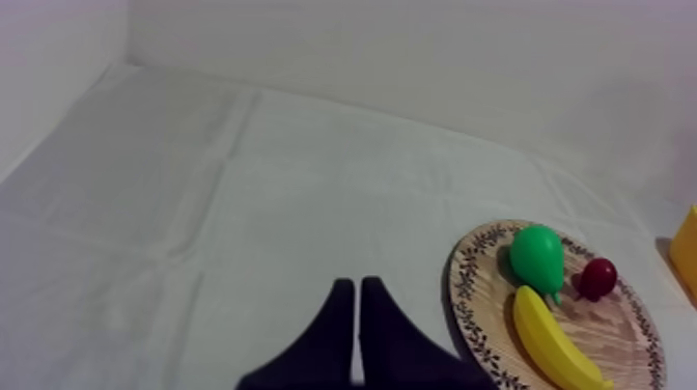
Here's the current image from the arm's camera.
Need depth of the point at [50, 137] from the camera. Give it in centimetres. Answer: 41.4 cm
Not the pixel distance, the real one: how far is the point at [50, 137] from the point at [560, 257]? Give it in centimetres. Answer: 64.4 cm
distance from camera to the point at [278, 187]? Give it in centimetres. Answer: 45.7 cm
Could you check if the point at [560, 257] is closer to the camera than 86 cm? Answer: yes
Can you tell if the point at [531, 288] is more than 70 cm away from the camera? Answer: no
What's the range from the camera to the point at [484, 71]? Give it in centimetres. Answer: 65.9 cm
